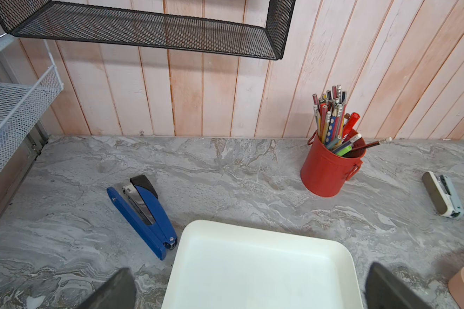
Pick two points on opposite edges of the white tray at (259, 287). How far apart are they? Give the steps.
Actual size ≈ 27.1 cm
Opposite edges: (168, 283), (357, 283)
Size in the image = 357 − 168 = 189 px
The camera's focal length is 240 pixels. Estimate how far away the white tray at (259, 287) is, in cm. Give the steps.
Depth = focal length × actual size / size in the image = 240 × 27.1 / 189 = 34.4 cm
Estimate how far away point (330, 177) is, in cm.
44.9
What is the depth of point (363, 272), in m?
0.391
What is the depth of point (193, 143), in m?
0.537
